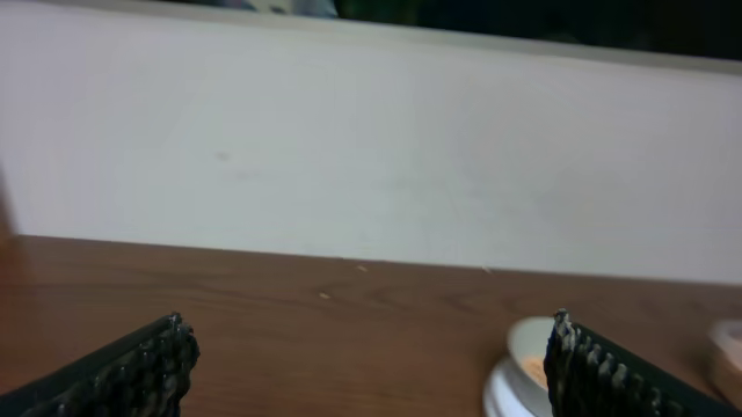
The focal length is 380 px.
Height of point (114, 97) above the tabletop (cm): 24.3
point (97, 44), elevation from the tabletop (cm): 31.2
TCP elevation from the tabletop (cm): 27.3
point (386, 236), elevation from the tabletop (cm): 4.9
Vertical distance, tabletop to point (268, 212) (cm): 7.6
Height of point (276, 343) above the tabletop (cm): 0.0
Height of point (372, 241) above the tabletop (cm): 3.6
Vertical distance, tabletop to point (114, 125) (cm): 20.0
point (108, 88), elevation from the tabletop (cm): 25.5
